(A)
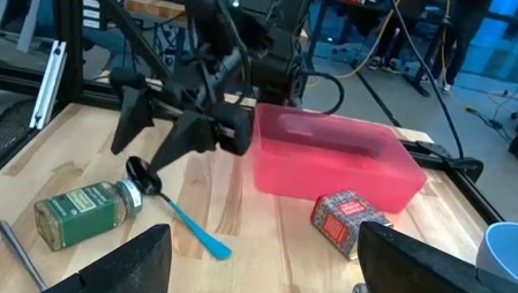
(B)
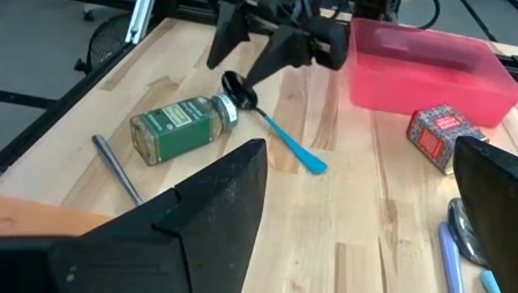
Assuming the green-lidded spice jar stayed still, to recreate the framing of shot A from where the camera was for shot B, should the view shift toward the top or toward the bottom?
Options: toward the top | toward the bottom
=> toward the top
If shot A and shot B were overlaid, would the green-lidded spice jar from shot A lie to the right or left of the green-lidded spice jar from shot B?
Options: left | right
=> left
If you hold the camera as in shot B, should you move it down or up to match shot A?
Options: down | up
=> up
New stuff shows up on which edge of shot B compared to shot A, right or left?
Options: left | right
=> left
